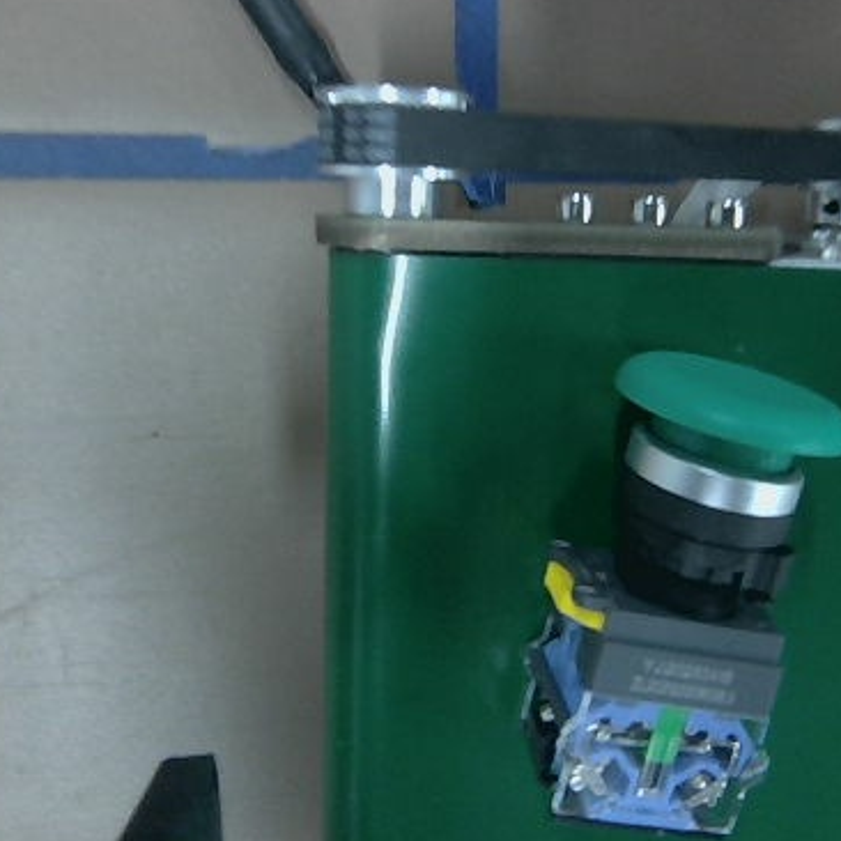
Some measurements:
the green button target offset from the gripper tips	right 0.035 metres, up 0.051 metres and forward 0.026 metres
